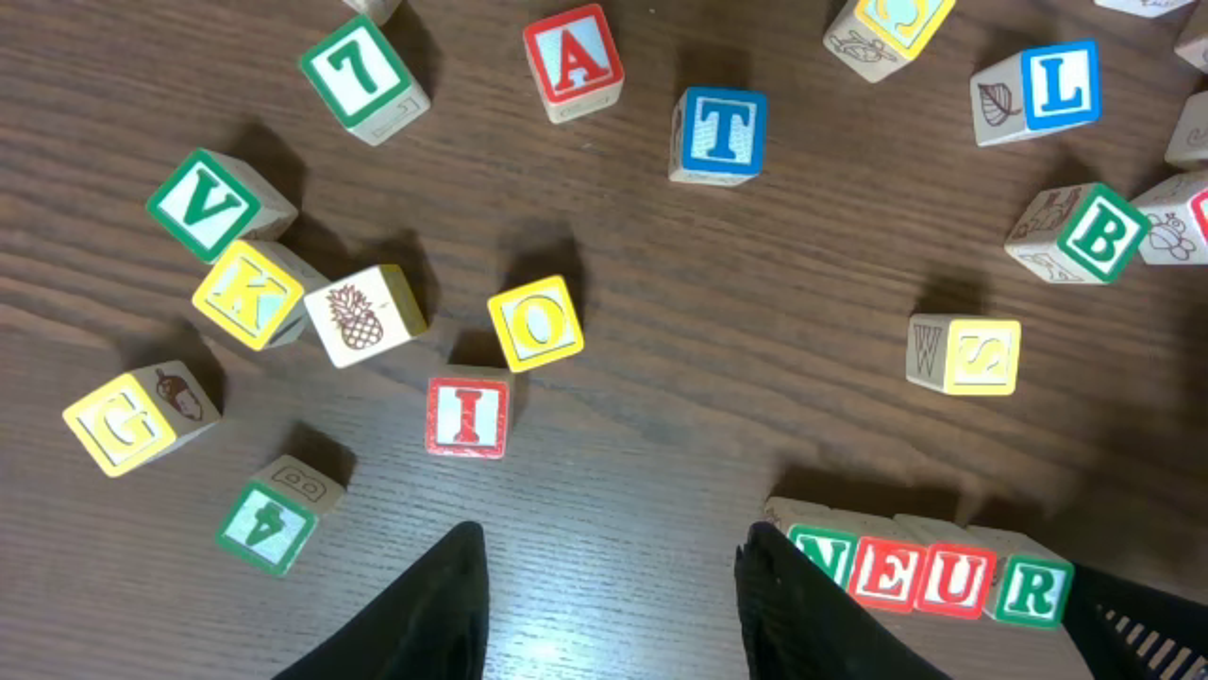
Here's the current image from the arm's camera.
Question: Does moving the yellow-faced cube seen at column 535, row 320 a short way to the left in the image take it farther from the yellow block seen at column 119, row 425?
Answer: no

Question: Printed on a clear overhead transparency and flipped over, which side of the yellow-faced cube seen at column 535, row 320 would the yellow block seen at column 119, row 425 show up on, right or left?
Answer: right

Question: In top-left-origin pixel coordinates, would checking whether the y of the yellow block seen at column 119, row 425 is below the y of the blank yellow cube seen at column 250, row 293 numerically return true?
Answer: no

